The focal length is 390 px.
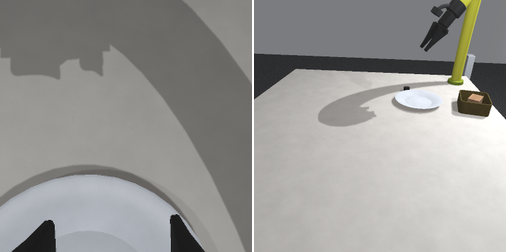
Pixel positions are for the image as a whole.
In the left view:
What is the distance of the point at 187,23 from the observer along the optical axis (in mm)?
495

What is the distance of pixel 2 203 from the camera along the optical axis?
14.44 inches

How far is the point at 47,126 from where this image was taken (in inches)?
16.00

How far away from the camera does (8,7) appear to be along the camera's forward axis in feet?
1.548

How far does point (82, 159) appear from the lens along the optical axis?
39.4 cm

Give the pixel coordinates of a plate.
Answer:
[91,250]

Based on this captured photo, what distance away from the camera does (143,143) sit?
40.9 centimetres

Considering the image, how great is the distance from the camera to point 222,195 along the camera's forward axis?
1.288 feet

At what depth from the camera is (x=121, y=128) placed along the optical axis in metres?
0.414
